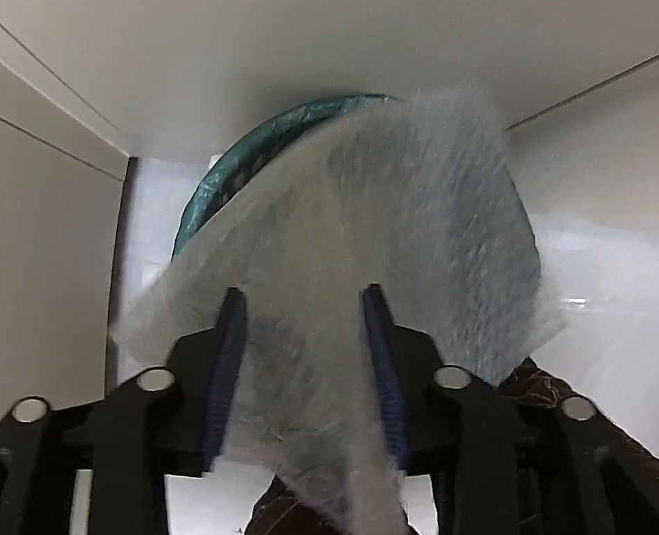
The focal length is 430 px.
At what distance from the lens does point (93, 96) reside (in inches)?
12.08

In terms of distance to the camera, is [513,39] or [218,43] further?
[218,43]

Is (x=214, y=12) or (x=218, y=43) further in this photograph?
(x=218, y=43)

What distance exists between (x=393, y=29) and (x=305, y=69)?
0.08m

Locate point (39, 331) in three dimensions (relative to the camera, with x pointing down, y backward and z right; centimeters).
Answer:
(6.8, -31.5, -25.5)

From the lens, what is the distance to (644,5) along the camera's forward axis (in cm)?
12.6

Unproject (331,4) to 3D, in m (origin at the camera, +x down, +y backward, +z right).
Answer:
(-0.126, -0.178, 0.003)

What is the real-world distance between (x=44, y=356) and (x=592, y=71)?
48.2cm

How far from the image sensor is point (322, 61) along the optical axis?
24.1 centimetres

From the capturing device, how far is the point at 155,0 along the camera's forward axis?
17.4 centimetres

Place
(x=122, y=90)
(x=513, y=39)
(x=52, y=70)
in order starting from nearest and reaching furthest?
1. (x=513, y=39)
2. (x=52, y=70)
3. (x=122, y=90)

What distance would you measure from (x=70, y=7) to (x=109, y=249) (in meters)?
0.35

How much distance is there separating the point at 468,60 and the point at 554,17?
0.219 feet

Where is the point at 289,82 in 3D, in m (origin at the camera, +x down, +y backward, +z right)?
(-0.129, -0.276, -0.027)

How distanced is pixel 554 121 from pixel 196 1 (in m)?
0.24

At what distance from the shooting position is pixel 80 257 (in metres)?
0.40

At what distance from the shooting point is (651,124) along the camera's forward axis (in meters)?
0.19

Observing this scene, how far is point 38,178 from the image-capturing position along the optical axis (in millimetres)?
296

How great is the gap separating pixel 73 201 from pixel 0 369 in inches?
7.53

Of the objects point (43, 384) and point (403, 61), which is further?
point (43, 384)

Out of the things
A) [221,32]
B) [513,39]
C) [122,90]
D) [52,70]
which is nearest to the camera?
[513,39]

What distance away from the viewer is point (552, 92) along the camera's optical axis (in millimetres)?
235

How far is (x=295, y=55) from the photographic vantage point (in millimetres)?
235
